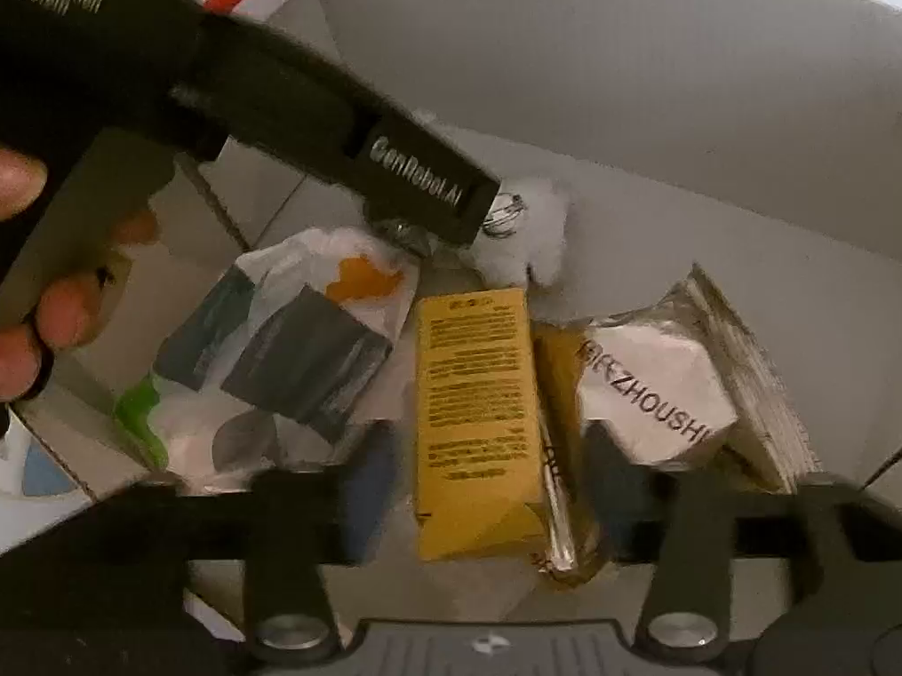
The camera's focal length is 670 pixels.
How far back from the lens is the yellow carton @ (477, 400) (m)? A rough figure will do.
That's 0.14 m.
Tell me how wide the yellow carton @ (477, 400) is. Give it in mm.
Probably around 25 mm.
